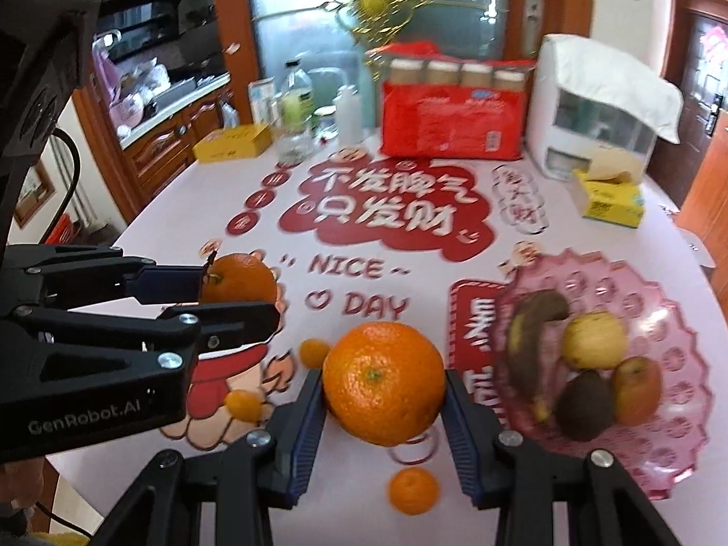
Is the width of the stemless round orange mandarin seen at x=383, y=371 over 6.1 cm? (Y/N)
N

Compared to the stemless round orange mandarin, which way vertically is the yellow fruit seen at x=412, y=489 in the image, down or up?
Down

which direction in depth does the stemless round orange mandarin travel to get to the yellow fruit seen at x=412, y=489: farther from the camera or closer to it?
Farther

